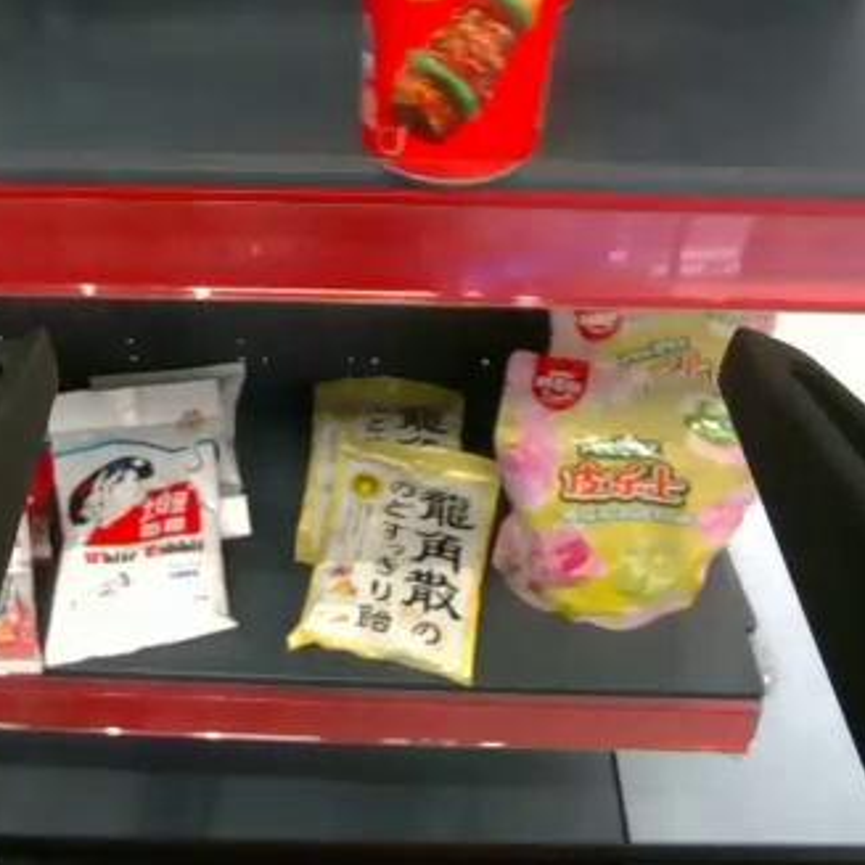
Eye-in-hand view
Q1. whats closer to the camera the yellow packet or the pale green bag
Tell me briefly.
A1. The closer one is the pale green bag.

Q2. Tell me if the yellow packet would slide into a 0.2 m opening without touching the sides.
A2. yes

